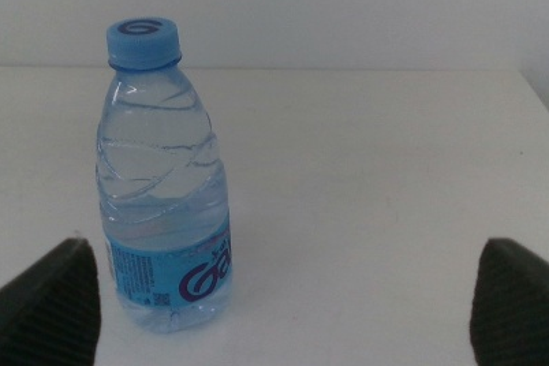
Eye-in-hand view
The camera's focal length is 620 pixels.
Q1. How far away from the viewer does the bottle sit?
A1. 28.4 centimetres

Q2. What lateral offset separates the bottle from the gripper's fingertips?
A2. Left by 4.8 centimetres

